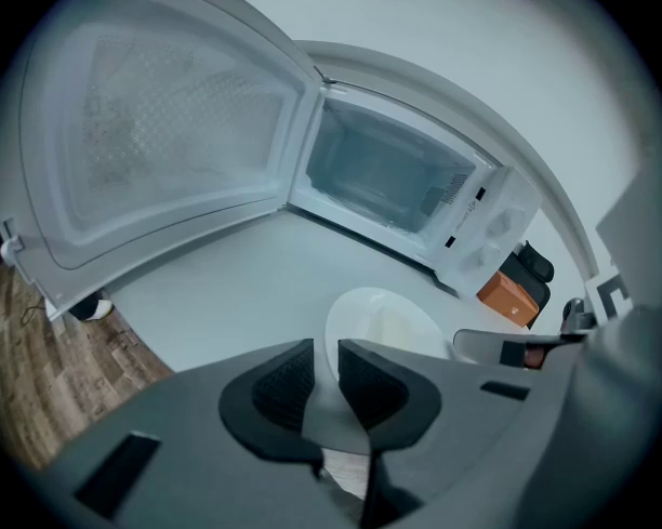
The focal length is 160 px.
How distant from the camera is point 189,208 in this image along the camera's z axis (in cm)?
12.9

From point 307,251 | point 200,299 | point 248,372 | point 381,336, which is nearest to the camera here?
point 248,372

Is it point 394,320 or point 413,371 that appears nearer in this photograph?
point 413,371

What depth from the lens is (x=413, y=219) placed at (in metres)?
0.42

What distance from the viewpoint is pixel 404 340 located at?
0.494 ft

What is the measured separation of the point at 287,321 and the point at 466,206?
33.2cm

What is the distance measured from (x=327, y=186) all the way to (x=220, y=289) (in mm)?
408

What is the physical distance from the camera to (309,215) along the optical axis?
344mm

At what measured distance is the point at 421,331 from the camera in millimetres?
158

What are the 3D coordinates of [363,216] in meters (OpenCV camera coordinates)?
(0.062, -0.090, 0.299)

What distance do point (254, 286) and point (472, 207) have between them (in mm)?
357

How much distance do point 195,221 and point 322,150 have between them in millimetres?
380

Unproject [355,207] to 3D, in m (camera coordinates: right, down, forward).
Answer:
(0.054, -0.128, 0.350)

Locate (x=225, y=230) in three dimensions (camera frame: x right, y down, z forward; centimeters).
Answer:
(-14.5, -4.6, 20.0)

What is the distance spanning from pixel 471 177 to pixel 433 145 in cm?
8.6

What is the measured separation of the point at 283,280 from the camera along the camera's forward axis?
173 mm

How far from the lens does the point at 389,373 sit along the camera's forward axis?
63 mm

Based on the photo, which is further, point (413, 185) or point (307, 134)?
point (413, 185)

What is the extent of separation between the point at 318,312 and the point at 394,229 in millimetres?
247

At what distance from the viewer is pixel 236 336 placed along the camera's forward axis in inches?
4.27

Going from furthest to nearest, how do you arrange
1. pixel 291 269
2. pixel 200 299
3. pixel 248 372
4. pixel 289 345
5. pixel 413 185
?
pixel 413 185 → pixel 291 269 → pixel 200 299 → pixel 289 345 → pixel 248 372

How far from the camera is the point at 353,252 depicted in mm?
281

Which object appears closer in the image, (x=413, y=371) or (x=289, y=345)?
(x=413, y=371)
